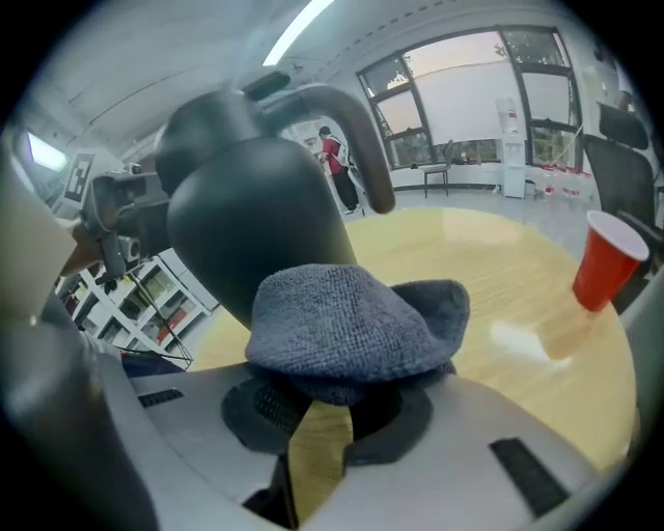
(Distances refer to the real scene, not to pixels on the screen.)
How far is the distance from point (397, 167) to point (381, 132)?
0.814m

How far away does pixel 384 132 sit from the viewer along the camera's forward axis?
248.3 centimetres

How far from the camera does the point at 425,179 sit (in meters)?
2.125

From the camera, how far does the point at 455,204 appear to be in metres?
1.742

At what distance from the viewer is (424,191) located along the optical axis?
242.6 centimetres

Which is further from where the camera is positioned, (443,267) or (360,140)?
(443,267)

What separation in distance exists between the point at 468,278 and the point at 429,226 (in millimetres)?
140

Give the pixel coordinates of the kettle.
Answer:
(249, 222)

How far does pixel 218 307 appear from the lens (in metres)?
1.808

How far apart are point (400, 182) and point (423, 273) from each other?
333.6 cm

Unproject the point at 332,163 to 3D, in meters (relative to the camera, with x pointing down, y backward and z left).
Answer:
(-1.759, -2.292, 0.003)

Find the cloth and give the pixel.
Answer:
[348,323]

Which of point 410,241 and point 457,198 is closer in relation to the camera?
point 410,241

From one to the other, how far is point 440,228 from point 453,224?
0.097 feet

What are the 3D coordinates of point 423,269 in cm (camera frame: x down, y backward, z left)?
(-0.2, -20.3, -12.8)

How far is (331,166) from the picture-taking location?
2.337 meters

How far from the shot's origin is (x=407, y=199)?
2.415m

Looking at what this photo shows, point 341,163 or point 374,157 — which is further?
point 341,163

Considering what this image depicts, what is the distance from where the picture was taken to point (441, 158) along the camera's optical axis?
84.92 inches
